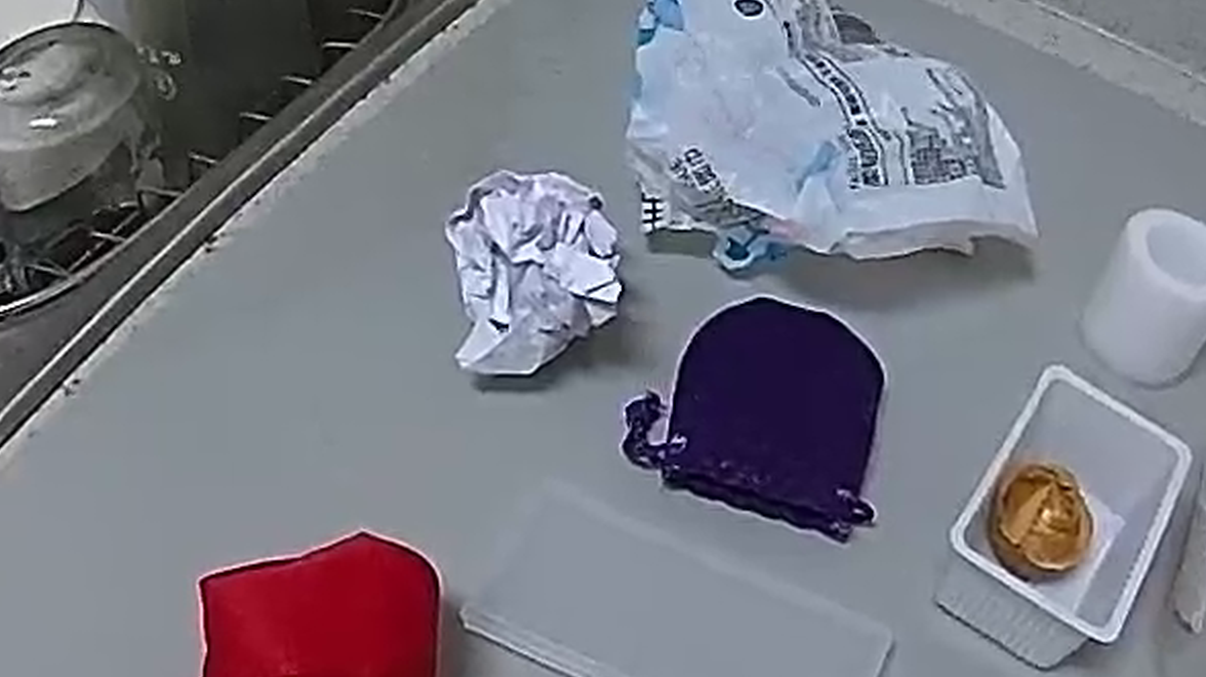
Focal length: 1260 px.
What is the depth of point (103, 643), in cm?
31.9
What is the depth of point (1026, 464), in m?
0.359
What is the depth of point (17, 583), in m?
0.326
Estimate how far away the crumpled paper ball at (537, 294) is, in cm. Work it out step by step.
Actual size ~ 5.8 cm
Endpoints: (528, 172), (544, 369)
Apparent size = sqrt((544 - 528)**2 + (369 - 172)**2) = 198 px
Depth = focal length * actual size / apparent size = 1260 * 5.8 / 198 = 36.9 cm
